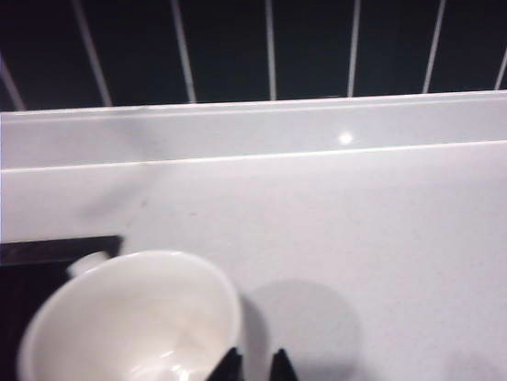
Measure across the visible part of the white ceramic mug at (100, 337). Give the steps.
Actual span ≈ 8.6 cm
Opposite edges: (23, 337), (238, 337)
Span in the image = 238 − 23 = 215 px
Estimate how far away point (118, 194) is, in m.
0.38
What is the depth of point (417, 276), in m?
0.31
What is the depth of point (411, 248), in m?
0.34
